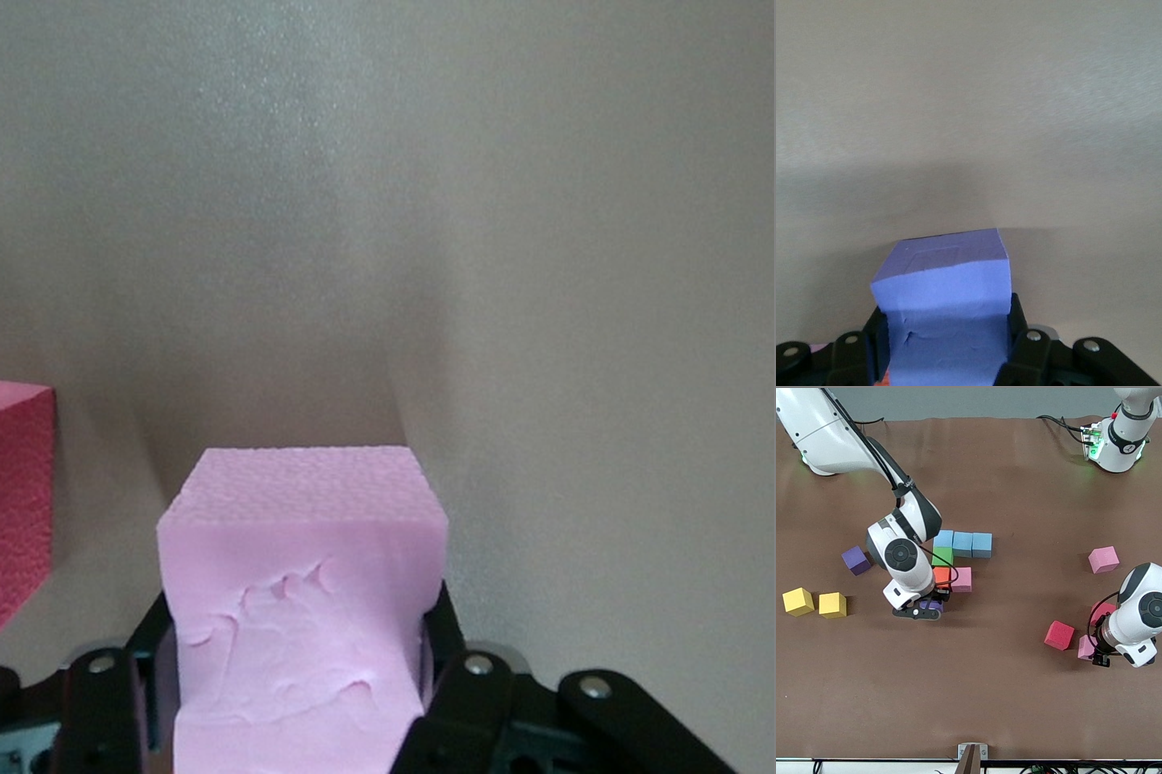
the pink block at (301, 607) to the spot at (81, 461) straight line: 8.8 cm
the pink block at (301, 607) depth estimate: 13.2 cm
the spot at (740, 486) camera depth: 20.1 cm
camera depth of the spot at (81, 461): 17.7 cm
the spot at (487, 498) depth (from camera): 19.3 cm
